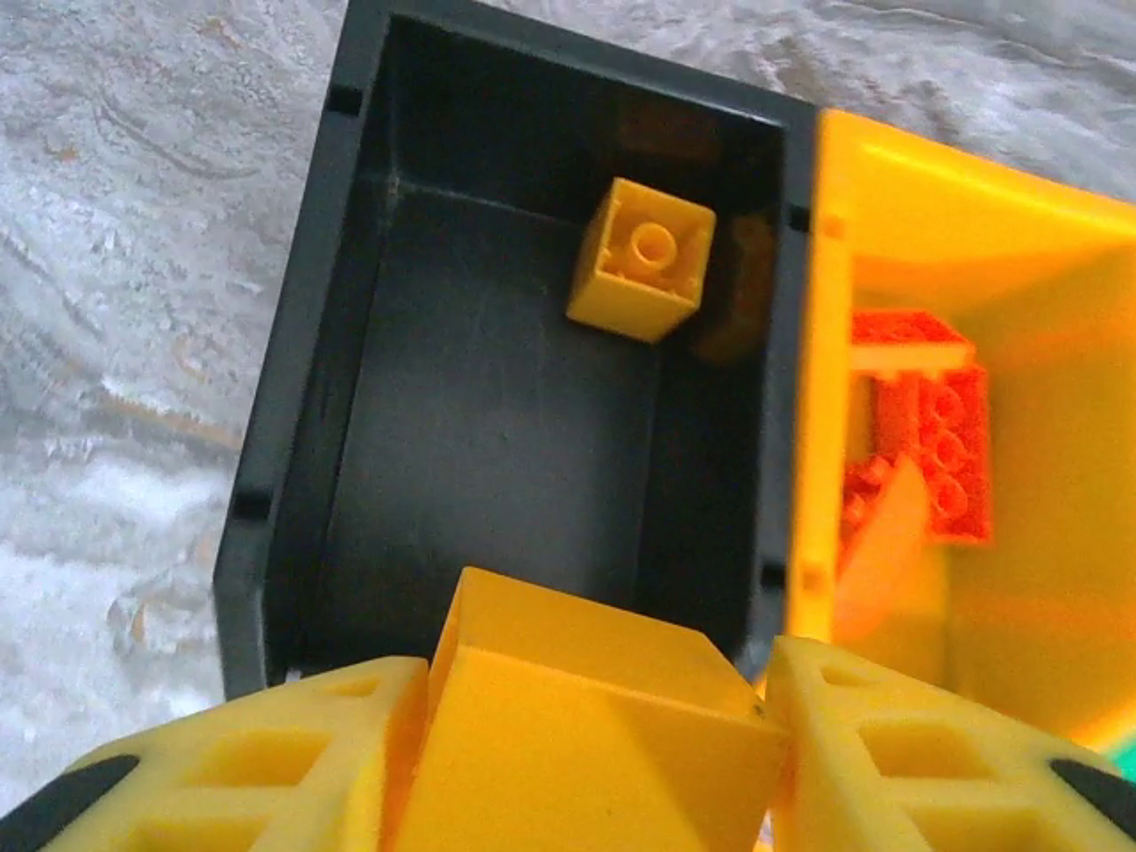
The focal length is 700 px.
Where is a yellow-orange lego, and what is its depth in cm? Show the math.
Location: (645, 252)
Endpoints: (622, 334), (665, 194)
Apparent size = sqrt((665 - 622)^2 + (334 - 194)^2) = 146 px
Real size ≈ 4.8 cm
Depth = focal length * real size / apparent size = 700 * 4.8 / 146 = 23.0 cm
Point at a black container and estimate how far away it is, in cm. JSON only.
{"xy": [444, 426], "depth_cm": 22.1}
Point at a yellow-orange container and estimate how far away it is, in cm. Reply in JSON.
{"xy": [1019, 622], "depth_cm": 22.4}
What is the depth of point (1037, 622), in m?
0.219
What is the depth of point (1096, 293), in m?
0.216
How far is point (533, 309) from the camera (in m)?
0.234
